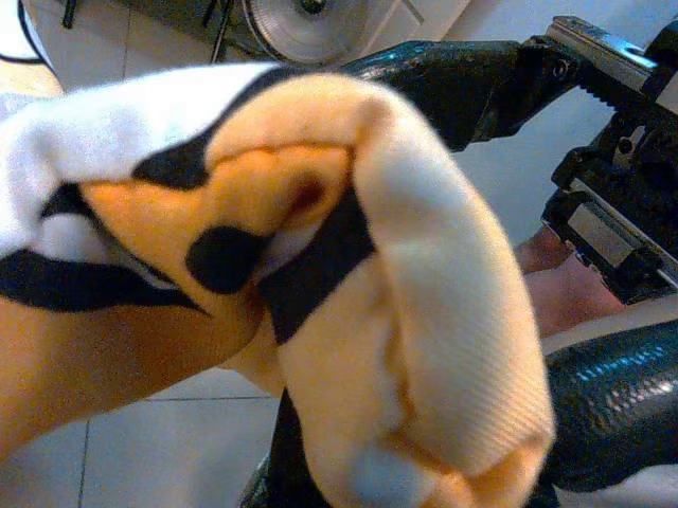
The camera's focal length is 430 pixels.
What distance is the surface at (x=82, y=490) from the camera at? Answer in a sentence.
From the lens, the surface at (x=82, y=490) is about 23.2 in away.
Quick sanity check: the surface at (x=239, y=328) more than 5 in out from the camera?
no
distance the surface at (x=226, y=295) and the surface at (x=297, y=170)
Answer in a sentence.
The surface at (x=226, y=295) and the surface at (x=297, y=170) are 0.8 in apart.
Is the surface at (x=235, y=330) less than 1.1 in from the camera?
no
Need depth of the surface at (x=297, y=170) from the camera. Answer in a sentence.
The range from the camera to the surface at (x=297, y=170) is 2.1 in.
